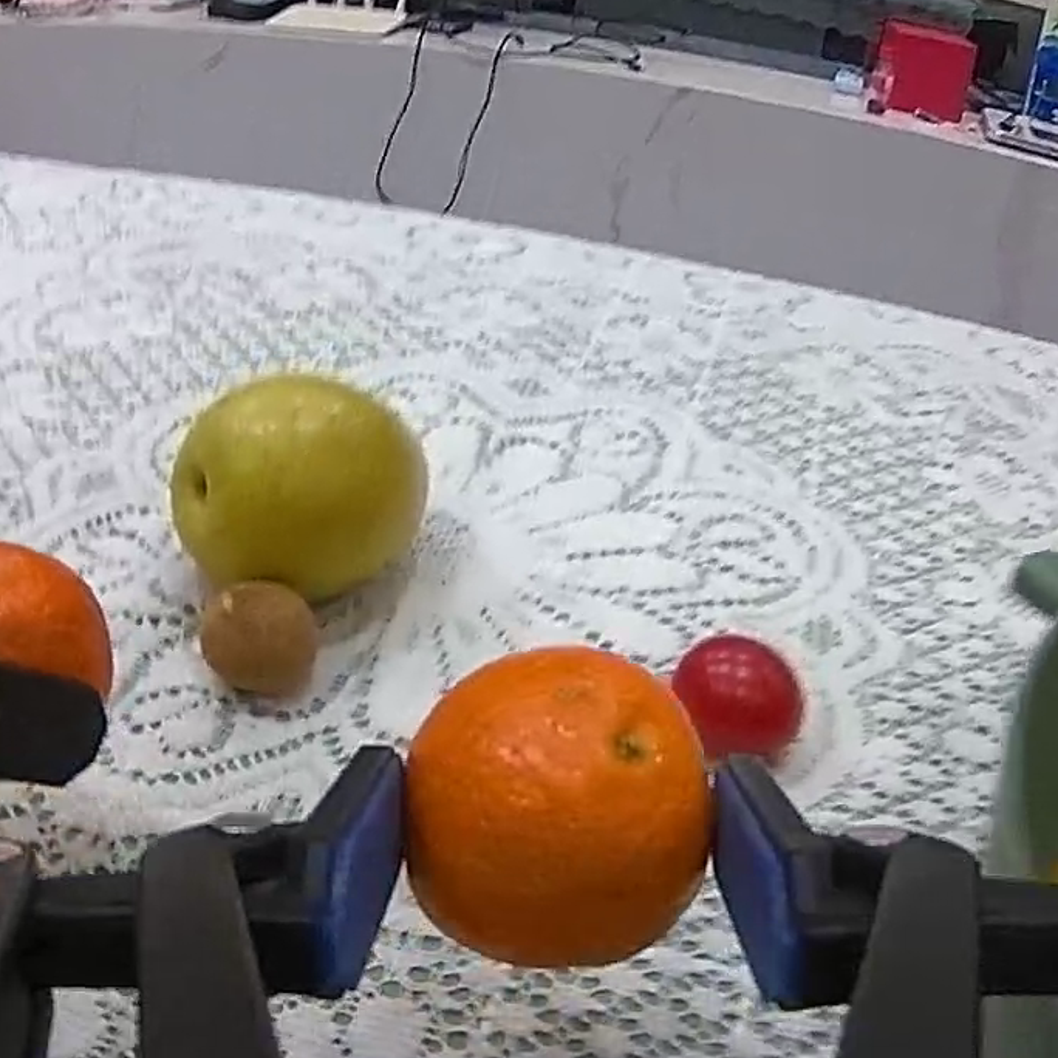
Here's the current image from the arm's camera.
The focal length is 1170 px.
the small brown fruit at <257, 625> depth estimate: 26.0 cm
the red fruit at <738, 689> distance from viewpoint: 26.0 cm
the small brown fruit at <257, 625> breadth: 2.8 cm
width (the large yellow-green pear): 6.3 cm
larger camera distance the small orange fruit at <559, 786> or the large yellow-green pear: The large yellow-green pear
